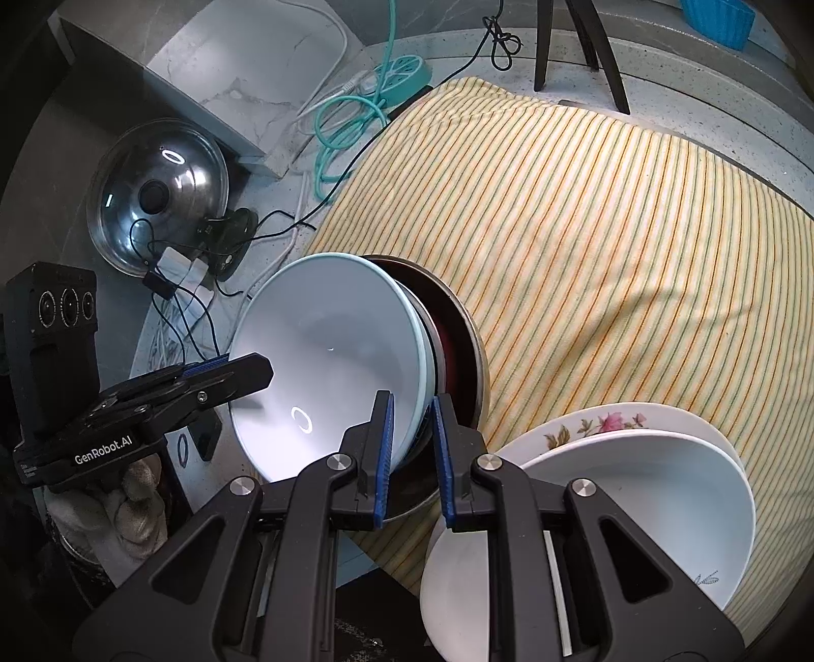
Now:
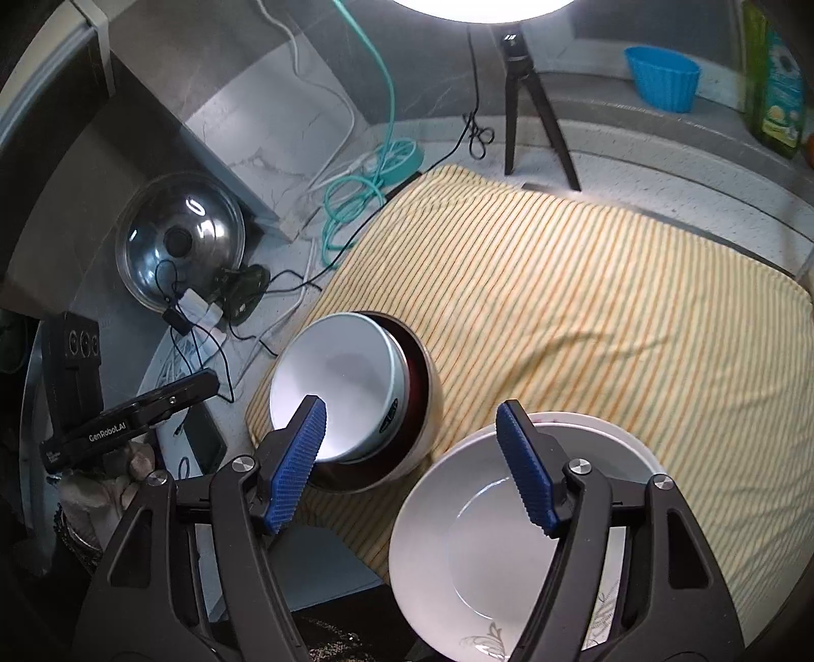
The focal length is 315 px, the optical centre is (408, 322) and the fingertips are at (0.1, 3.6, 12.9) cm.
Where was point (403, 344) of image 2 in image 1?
[424, 299]
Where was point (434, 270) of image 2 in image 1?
[459, 197]
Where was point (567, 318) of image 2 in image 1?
[642, 267]
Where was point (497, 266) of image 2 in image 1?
[545, 192]
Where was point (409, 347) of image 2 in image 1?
[433, 302]
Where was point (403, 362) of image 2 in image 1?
[428, 323]
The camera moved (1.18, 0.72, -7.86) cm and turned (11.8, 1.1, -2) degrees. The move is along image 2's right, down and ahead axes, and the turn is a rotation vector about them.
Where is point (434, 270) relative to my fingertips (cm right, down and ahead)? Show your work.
Match in image 1: (459, 197)
Lens distortion: too large to triangulate
Estimated depth ≈ 33.2 cm
Right of the camera = (x − centre x) × depth ÷ focal length = (434 − 408) × 33.2 ÷ 315 = 2.7 cm
Down from the camera = (y − centre y) × depth ÷ focal length = (270 − 322) × 33.2 ÷ 315 = -5.5 cm
From the fingertips = (right, down, depth) − fingertips = (2.7, -5.5, 33.2) − (0.1, 3.6, 12.9) = (2.6, -9.1, 20.3) cm
If I closed now, would that point be between the fingertips? no
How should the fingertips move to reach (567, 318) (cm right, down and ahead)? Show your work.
Match in image 1: (642, 267)
Lens distortion: too large to triangulate
Estimated depth ≈ 24.1 cm
Right of the camera ≈ 13.3 cm
Down from the camera ≈ -0.4 cm
From the fingertips = (right, down, depth) − fingertips = (13.3, -0.4, 24.1) − (0.1, 3.6, 12.9) = (13.2, -4.0, 11.2) cm
If I closed now, would that point be between the fingertips? no
